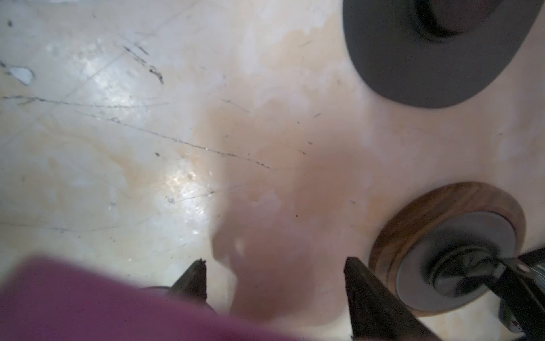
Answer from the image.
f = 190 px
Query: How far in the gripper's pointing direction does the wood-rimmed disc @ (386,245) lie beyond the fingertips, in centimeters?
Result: Around 1.4 centimeters to go.
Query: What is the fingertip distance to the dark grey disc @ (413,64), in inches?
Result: 4.3 inches away.
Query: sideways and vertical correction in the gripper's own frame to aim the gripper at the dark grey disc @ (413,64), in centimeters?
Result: Move the gripper 5.9 centimeters to the right and 8.7 centimeters up.
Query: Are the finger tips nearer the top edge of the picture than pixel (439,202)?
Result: No.
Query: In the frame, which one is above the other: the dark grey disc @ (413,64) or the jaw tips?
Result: The dark grey disc @ (413,64) appears above the jaw tips in the frame.
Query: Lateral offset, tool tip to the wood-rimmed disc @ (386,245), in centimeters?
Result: 6.3 centimeters to the right, more or less.
